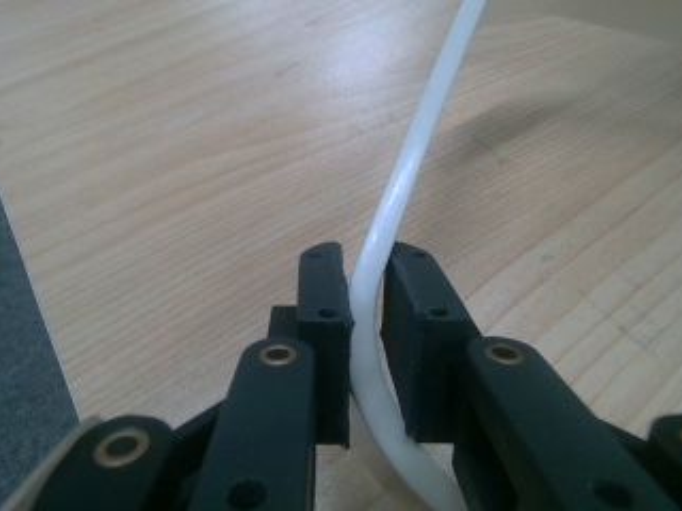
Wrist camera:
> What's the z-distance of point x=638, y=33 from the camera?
Approx. 0.227 metres.
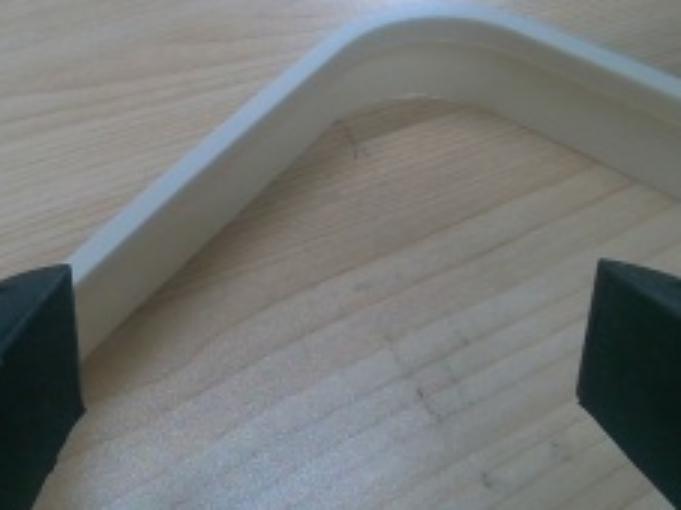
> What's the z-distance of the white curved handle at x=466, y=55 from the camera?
Approx. 0.187 metres.
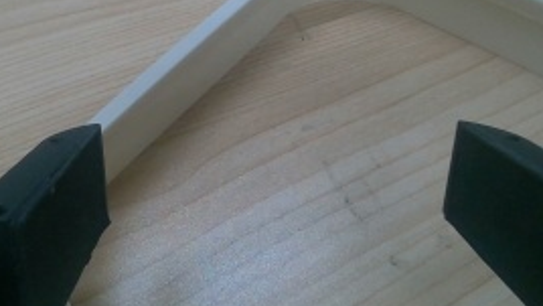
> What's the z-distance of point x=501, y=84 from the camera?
Approx. 0.175 metres.
